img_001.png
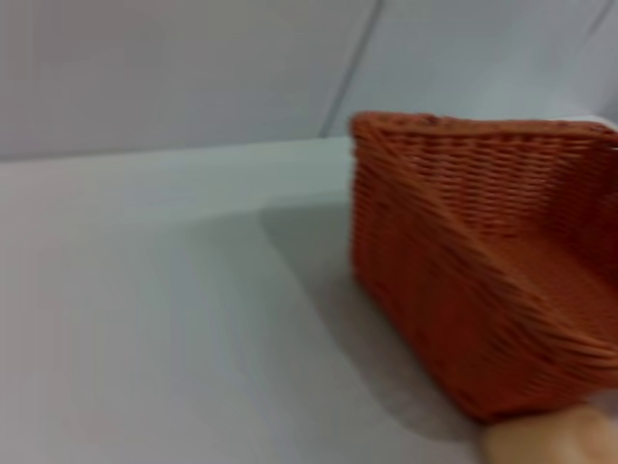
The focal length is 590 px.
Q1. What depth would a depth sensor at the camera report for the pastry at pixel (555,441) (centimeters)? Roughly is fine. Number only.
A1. 29

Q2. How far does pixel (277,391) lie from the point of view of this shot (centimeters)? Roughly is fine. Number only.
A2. 30

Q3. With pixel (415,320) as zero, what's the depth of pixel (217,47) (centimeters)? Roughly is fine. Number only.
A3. 6

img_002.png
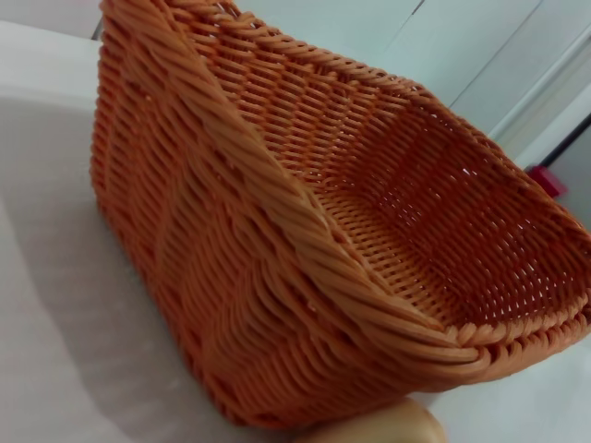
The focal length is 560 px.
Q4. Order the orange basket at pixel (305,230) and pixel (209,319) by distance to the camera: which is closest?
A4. orange basket at pixel (305,230)

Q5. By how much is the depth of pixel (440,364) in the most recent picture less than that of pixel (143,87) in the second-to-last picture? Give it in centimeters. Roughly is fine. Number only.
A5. 24

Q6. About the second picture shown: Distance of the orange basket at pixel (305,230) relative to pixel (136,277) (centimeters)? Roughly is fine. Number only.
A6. 12

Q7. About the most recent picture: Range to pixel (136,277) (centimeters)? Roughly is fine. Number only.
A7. 24

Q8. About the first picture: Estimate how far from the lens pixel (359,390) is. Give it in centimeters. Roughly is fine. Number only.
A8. 31

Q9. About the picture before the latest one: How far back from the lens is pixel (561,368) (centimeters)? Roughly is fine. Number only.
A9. 25

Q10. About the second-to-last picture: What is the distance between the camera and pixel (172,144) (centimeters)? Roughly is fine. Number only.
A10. 43

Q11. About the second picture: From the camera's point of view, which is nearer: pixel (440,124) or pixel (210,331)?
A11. pixel (210,331)

